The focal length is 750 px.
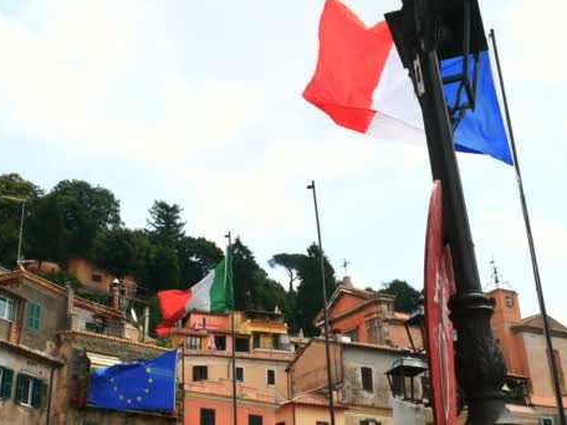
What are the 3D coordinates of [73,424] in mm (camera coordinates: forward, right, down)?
(31859, -8918, 9025)

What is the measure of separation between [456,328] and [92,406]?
2936 centimetres

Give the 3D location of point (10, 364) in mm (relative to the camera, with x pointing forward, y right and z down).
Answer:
(29628, -10802, 6029)

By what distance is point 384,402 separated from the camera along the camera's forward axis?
4299 centimetres

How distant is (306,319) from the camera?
78.9 metres

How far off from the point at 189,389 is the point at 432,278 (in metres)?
37.1

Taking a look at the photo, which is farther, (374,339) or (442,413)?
(374,339)

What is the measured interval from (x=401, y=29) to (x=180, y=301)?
84.8ft

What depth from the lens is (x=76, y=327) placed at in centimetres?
3624

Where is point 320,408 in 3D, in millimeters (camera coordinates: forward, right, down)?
(39403, 1934, 10317)

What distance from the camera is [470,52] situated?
7.84m

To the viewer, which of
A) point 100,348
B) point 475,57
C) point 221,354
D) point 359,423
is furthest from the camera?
point 221,354

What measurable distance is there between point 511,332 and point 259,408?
23059 millimetres

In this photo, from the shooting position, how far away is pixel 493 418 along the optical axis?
17.7 ft

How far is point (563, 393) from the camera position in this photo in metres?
54.2

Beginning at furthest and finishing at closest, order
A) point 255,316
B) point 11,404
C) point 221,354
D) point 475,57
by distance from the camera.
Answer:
point 255,316 > point 221,354 > point 11,404 > point 475,57

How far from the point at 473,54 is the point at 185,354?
44.0 meters

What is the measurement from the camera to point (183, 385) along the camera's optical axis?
37821 millimetres

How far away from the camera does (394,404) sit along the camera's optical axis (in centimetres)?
1293

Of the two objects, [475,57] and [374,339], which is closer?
[475,57]

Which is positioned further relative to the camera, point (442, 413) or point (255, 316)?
point (255, 316)

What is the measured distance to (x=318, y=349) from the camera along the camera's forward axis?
1765 inches

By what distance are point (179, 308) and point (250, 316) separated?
37187 millimetres
